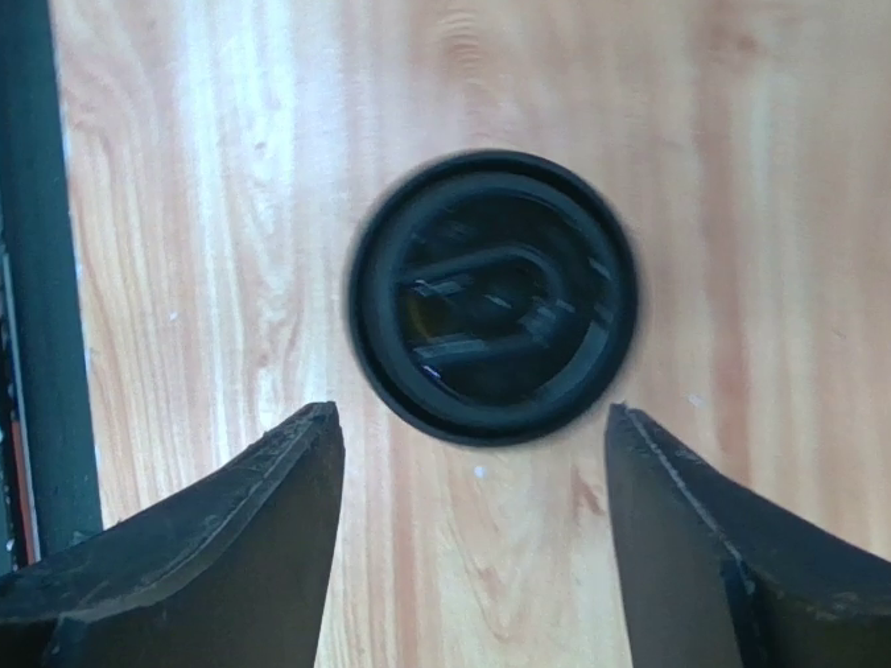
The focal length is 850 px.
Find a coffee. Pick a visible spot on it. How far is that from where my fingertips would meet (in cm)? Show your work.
Where the fingertips would meet: pixel (472, 425), depth ≈ 14.9 cm
Coffee: pixel (496, 295), depth ≈ 24.0 cm
Ahead = object depth − fingertip depth = 24.0 − 14.9 = 9.1 cm
Right of the fingertips ≈ 0.6 cm
Down from the fingertips ≈ -2.6 cm
Distance = √(ahead² + right² + down²) = √(9.1² + 0.6² + (-2.6)²) = 9.5 cm
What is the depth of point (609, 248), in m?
0.245
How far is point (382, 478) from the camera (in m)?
0.356
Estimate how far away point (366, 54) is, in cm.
34.5
